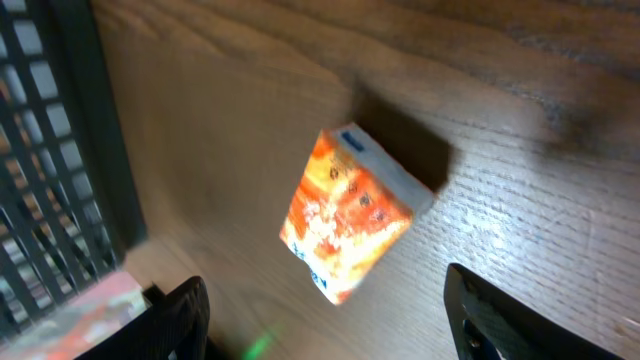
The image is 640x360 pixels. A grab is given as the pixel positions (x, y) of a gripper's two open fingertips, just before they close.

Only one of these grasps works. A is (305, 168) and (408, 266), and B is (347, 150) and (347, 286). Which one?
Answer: A

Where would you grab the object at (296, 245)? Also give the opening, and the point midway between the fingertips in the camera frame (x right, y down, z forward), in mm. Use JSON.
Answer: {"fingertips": [[291, 166], [444, 264]], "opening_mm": 90, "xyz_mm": [20, 15, 158]}

